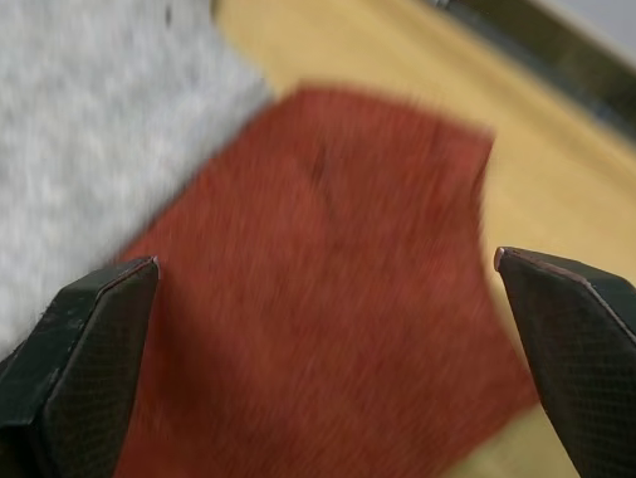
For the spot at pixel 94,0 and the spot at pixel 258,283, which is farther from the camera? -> the spot at pixel 94,0
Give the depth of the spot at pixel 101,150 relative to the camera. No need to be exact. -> about 0.12 m
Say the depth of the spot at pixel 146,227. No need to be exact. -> about 0.11 m
